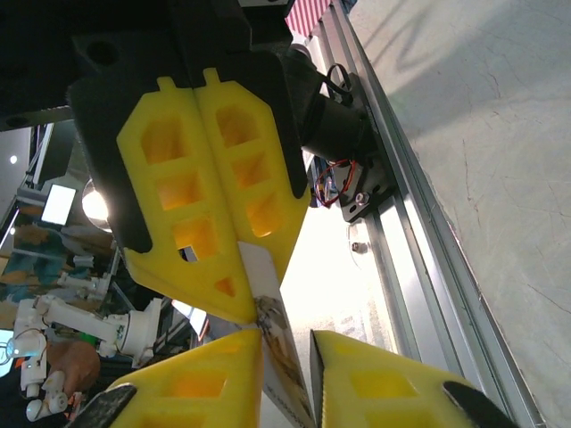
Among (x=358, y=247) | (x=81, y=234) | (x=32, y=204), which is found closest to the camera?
(x=358, y=247)

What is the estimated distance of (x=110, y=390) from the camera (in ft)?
0.20

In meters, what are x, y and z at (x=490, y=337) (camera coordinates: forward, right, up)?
(0.222, 0.134, -0.078)

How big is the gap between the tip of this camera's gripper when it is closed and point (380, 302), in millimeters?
238

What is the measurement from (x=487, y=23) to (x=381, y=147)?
0.441 feet

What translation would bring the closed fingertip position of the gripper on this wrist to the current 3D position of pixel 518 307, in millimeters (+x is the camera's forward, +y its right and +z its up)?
(120, 144, -21)

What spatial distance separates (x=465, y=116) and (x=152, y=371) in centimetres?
30.2

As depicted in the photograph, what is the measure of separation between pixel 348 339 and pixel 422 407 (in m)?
0.03

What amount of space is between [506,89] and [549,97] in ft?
0.11

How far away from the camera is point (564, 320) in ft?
0.63

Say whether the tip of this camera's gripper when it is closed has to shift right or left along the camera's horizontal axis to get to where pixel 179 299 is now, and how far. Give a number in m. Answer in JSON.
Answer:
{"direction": "left", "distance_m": 0.026}

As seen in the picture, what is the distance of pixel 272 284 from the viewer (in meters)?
0.09

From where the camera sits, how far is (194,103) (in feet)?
0.27

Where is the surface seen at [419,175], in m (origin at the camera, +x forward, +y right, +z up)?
(0.311, 0.123, 0.036)

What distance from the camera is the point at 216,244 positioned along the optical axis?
0.287ft

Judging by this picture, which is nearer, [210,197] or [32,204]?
[210,197]

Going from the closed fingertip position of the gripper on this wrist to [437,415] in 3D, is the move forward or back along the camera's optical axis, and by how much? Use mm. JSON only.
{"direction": "back", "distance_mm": 38}

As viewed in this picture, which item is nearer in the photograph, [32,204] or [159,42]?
[159,42]

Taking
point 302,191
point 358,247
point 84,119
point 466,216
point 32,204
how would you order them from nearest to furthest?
point 84,119 → point 302,191 → point 466,216 → point 358,247 → point 32,204

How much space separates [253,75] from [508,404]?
0.765 ft

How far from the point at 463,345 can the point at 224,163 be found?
0.744 feet

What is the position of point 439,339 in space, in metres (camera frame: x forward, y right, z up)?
(0.252, 0.115, -0.090)

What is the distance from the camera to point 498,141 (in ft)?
0.84

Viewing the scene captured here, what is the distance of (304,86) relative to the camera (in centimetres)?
32.9

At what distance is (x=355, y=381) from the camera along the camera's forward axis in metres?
0.07

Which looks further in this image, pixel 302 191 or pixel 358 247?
pixel 358 247

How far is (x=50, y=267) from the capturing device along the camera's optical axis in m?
3.37
